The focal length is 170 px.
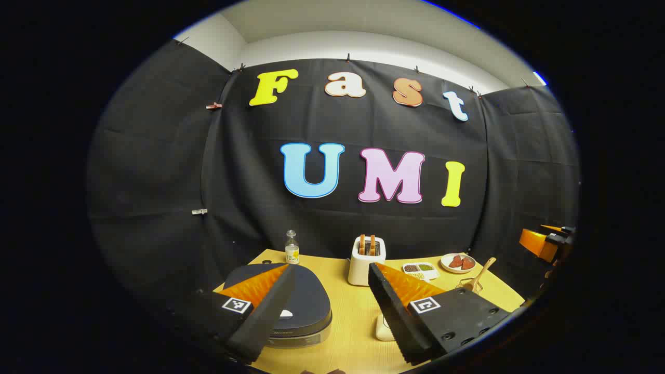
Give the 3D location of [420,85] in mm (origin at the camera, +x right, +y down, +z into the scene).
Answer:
(545, -735, 719)

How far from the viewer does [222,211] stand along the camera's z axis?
2.667 ft

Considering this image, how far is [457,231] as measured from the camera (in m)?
0.693

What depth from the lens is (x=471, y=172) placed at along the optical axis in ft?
2.266

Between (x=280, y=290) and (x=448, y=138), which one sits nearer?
(x=280, y=290)

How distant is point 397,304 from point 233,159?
996 millimetres

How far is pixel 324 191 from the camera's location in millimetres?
824

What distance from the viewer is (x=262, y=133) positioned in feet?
2.715

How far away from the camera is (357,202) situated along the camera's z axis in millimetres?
820

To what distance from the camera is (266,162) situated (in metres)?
0.837

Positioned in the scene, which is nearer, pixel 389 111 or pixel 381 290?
pixel 381 290

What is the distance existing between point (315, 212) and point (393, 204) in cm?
39.8

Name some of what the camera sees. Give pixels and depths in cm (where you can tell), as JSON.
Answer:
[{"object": "small bottle", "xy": [292, 249], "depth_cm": 65.6}, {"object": "small white button", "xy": [286, 313]}, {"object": "dark rice cooker", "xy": [304, 304]}, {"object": "white toaster", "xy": [366, 259], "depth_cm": 52.1}, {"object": "plate", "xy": [458, 262], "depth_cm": 57.8}]

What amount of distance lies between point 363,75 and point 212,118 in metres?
0.994

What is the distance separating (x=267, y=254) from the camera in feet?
2.548

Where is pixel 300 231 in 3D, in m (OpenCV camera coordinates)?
(-0.167, 0.243, 0.830)

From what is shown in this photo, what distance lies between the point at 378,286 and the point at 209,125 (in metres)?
1.162

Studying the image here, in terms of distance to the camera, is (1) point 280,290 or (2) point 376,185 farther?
(2) point 376,185
